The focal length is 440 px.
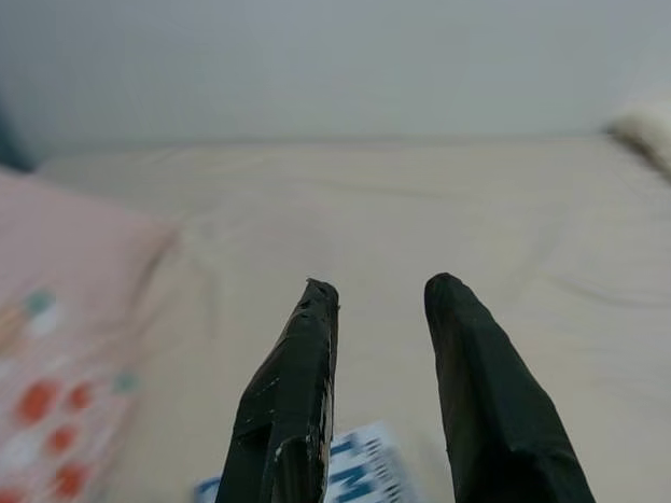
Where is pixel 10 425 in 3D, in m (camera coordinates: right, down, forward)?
(-0.252, 0.135, 0.338)

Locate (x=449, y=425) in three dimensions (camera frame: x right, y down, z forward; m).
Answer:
(0.021, 0.032, 0.079)

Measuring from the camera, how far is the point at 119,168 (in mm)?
810

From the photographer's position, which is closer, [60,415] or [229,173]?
[60,415]

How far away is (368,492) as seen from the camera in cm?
38.2

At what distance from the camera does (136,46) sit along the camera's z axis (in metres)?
0.783

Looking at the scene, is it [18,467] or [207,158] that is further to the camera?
[207,158]

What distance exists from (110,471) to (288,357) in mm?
429

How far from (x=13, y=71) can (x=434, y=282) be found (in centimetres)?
98.0

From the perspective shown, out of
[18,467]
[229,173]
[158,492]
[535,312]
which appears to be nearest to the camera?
[18,467]

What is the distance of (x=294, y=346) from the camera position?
2.94 inches

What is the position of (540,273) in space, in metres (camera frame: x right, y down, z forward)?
(0.297, 0.032, 0.638)

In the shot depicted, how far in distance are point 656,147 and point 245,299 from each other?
2.762ft

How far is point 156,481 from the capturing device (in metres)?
0.410

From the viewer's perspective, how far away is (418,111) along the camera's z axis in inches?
34.33

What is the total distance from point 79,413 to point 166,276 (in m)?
0.245

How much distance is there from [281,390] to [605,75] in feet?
3.434

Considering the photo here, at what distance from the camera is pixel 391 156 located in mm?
859

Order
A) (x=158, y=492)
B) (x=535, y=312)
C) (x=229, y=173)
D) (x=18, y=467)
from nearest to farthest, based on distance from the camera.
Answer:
(x=18, y=467) < (x=158, y=492) < (x=535, y=312) < (x=229, y=173)

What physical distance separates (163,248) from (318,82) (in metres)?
0.419

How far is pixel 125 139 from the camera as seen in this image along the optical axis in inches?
33.27

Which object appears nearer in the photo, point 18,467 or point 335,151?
point 18,467

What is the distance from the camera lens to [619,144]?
93.5 cm
